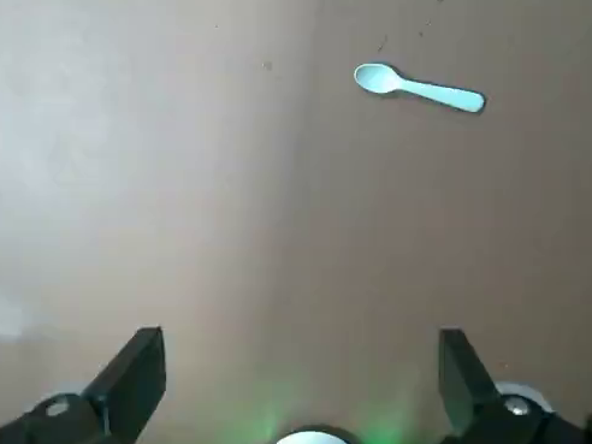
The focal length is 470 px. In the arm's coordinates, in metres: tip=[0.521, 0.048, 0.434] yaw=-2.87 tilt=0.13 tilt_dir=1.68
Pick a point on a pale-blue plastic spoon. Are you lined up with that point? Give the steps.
Pale-blue plastic spoon: pixel (418, 90)
Where the gripper would land: (332, 133)
Gap right in the picture ≈ 0.103 m
Gap up in the picture ≈ 0.051 m
Picture right, in the arm's axes = (cos(yaw), sin(yaw)) = (cos(-2.87), sin(-2.87)) = (-0.963, -0.268)
Picture up, in the arm's axes = (-sin(yaw), cos(yaw)) = (0.268, -0.963)
Move = gap right × picture right + gap up × picture up = 0.103 × (-0.963, -0.268) + 0.051 × (0.268, -0.963) = (-0.086, -0.077) m
New position = tip + move = (0.521, 0.048) + (-0.086, -0.077) = (0.435, -0.029) m
Length of the move = √((-0.086)² + (-0.077)²) = 0.115 m
Lined up (within 0.02 m)? 0.115 ≥ 0.02, so no
